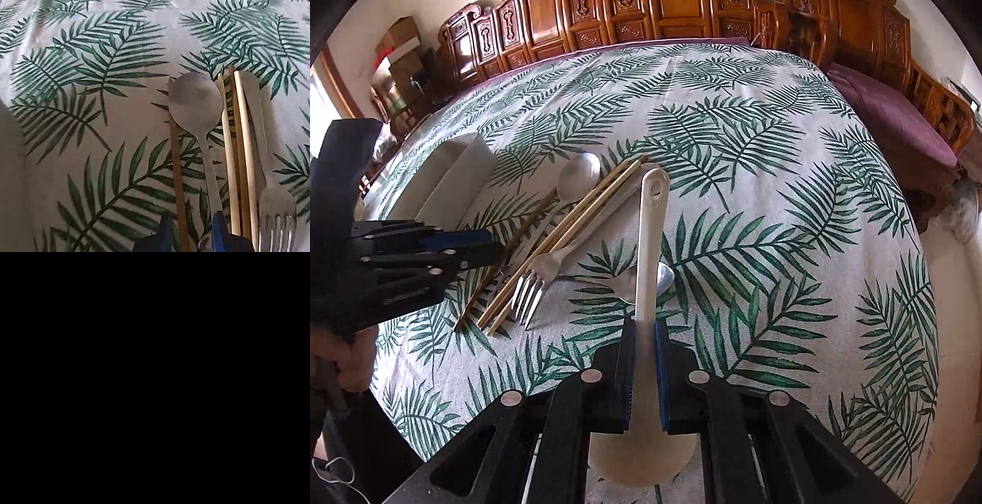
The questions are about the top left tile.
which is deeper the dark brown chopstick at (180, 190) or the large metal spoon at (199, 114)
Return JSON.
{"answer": "large metal spoon"}
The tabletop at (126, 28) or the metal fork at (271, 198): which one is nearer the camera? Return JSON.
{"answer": "metal fork"}
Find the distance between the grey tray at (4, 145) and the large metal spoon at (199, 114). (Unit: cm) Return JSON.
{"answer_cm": 14.5}
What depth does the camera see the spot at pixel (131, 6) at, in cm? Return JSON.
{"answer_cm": 29.5}
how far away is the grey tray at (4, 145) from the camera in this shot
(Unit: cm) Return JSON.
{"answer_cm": 13.6}
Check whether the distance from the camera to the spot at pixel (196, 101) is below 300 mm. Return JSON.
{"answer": true}
